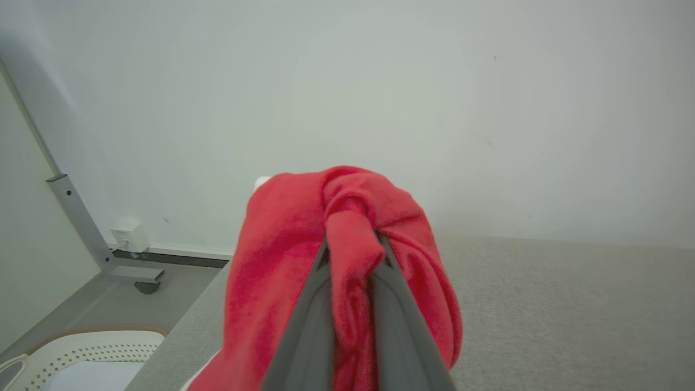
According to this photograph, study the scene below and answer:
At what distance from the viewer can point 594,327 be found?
24.4 centimetres

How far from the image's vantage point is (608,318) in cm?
25.2

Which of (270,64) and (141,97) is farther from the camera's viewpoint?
(141,97)

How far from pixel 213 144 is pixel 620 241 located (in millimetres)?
1039

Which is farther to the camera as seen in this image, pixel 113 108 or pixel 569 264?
pixel 113 108

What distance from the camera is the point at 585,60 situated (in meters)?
0.468

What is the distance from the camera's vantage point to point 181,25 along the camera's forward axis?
552 mm

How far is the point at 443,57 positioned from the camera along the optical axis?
1.662ft

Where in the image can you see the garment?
[353,254]

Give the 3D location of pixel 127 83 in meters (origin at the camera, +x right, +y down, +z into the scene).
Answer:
(-0.546, -0.304, 0.630)

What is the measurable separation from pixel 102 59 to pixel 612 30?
1.077 metres

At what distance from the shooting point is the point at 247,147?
66.2 centimetres

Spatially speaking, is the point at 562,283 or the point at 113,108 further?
the point at 113,108

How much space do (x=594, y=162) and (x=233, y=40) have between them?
807mm

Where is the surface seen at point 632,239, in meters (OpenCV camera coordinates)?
(0.686, 0.079, 0.616)

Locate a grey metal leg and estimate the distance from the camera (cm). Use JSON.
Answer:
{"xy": [82, 222], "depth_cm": 69.4}

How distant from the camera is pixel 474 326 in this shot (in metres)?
0.255

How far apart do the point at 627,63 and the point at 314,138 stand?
62.2cm

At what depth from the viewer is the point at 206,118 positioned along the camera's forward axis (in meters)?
0.643
